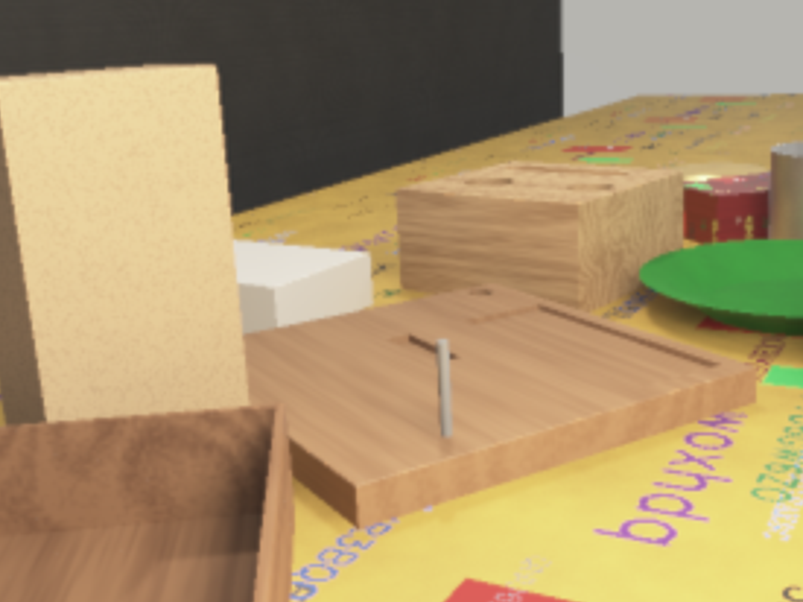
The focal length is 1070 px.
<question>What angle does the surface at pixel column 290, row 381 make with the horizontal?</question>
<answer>0°</answer>
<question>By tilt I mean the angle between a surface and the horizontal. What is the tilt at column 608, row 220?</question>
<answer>90°</answer>
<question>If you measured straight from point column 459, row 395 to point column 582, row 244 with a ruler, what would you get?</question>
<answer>182 millimetres</answer>
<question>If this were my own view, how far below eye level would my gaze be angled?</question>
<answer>15°</answer>
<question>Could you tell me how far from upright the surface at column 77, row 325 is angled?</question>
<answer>0°</answer>
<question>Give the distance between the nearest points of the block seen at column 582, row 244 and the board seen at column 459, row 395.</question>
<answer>10 millimetres</answer>
